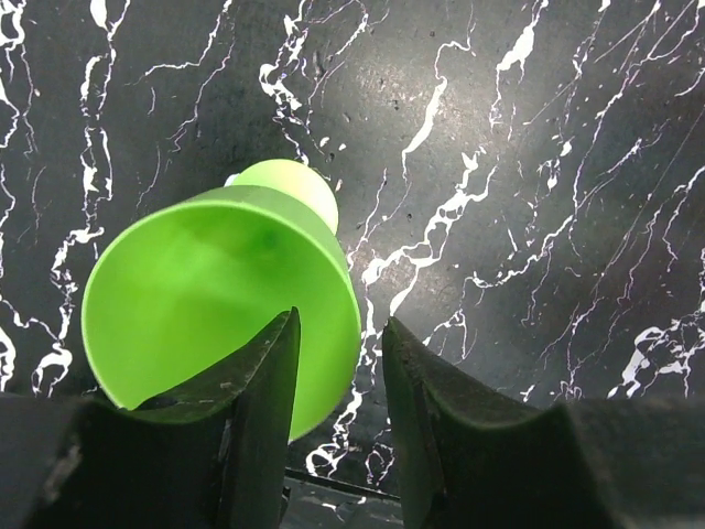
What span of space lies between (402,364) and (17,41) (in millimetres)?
292

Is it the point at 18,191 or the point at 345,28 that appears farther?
the point at 18,191

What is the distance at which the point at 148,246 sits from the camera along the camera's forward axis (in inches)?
5.36

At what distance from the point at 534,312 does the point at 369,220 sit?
13.9 cm

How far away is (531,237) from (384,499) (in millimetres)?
250

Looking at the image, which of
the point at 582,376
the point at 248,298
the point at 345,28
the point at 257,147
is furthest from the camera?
the point at 582,376

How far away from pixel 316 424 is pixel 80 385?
0.880ft

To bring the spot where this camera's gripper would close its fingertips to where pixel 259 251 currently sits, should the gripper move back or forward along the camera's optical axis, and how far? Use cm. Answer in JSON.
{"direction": "forward", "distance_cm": 6.6}

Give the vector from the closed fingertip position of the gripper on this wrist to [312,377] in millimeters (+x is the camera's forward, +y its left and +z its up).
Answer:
(4, 10, -20)

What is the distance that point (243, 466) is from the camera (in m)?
0.07

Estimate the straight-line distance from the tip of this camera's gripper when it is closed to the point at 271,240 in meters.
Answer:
0.09

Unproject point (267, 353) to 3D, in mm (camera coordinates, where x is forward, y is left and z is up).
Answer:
(103, 18, -20)

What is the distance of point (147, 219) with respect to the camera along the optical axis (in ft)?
0.38

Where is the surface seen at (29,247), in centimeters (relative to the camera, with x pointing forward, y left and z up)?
(28.5, 21.1, 1.3)

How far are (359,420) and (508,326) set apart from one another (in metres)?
0.13

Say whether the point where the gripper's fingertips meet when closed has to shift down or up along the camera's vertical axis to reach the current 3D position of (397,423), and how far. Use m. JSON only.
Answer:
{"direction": "down", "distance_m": 0.021}

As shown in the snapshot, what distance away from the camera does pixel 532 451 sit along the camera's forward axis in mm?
40

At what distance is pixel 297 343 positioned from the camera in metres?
0.15

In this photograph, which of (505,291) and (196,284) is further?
(505,291)

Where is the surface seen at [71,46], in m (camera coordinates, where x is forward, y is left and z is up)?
(0.247, 0.158, 0.128)

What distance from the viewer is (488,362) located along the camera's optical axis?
0.32 metres

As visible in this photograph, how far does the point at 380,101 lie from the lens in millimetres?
261

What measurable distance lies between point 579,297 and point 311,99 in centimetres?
23.1

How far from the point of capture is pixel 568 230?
0.29 meters

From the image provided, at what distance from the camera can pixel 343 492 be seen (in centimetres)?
36.5

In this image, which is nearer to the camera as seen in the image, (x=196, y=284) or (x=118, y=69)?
(x=196, y=284)

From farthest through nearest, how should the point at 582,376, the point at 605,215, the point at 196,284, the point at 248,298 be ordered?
the point at 582,376
the point at 605,215
the point at 248,298
the point at 196,284
